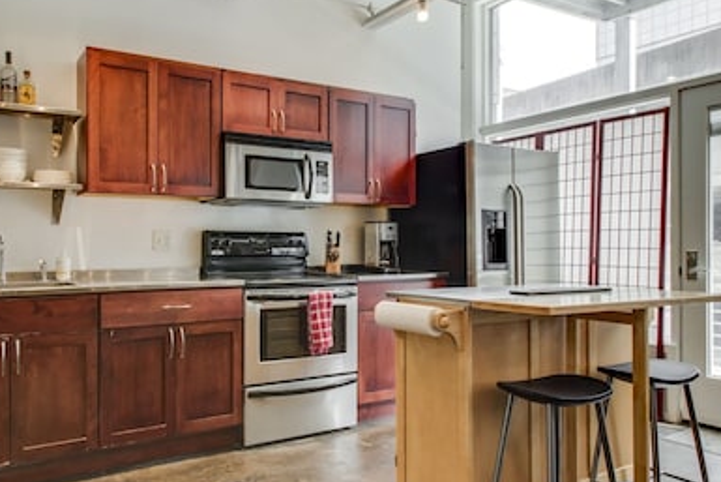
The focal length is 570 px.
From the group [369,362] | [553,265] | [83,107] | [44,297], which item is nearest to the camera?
[44,297]

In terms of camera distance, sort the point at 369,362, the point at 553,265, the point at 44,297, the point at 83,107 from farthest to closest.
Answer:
the point at 553,265, the point at 369,362, the point at 83,107, the point at 44,297

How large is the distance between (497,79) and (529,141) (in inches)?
25.9

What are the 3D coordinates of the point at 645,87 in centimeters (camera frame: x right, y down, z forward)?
(201, -111, 448)

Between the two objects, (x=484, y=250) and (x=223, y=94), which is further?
(x=484, y=250)

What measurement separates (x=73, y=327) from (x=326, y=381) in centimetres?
158

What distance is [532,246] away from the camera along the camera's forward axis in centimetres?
451

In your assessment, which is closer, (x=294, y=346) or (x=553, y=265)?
(x=294, y=346)

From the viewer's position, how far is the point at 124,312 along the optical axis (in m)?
2.78

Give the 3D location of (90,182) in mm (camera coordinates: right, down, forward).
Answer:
(-1501, -323, 2960)

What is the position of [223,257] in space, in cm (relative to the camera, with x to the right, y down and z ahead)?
(-93, 11, 371)

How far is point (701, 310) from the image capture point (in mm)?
3932

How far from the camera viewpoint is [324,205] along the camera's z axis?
165 inches

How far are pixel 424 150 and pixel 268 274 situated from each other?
6.34 feet

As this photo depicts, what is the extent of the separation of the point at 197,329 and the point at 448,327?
1.54 meters

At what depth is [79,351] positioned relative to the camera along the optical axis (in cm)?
265

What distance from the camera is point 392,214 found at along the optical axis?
4.72 meters

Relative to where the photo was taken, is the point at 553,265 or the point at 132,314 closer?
the point at 132,314

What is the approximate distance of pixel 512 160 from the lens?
4406mm

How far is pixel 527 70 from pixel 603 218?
5.03 ft

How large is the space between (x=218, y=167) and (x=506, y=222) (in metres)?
2.15

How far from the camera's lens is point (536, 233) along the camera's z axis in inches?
179

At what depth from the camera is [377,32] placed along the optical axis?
4.70 meters
